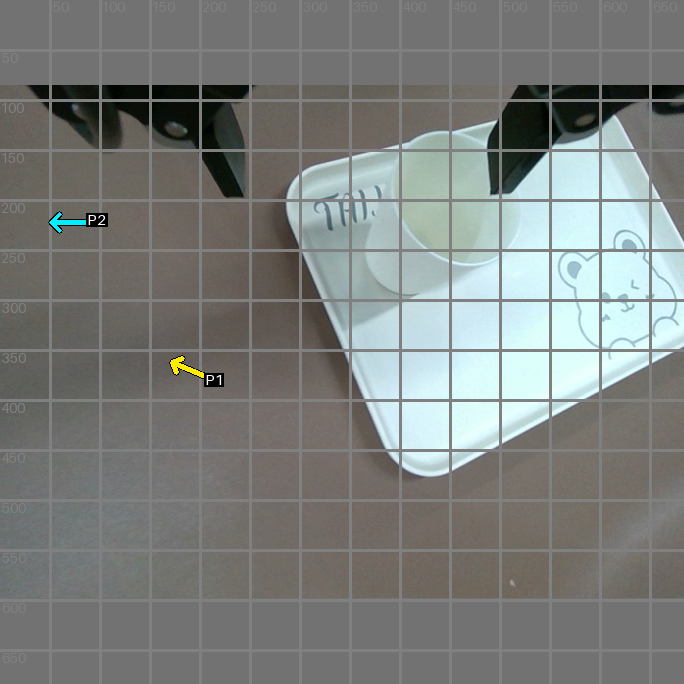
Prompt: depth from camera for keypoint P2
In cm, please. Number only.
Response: 24.7

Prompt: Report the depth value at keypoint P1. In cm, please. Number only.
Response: 24.8

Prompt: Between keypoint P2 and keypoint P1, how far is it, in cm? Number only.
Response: 11.2

